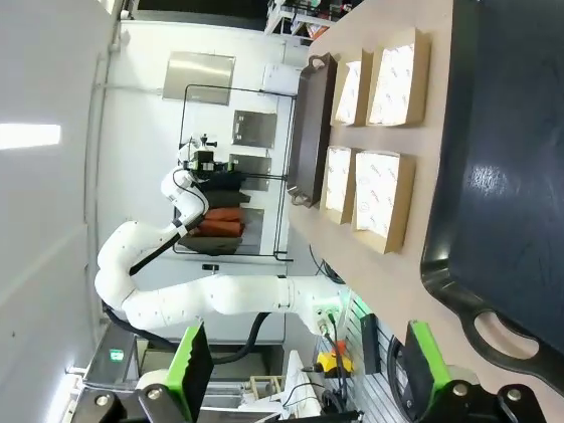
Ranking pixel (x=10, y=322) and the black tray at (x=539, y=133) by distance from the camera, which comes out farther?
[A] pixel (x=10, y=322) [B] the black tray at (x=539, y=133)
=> A
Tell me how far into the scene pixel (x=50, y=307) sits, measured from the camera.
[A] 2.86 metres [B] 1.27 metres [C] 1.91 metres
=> A
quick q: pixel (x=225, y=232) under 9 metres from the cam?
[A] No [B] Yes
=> B
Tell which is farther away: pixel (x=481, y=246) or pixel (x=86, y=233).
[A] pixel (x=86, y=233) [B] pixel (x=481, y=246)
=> A
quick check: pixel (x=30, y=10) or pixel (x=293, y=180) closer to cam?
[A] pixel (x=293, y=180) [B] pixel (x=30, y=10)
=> A
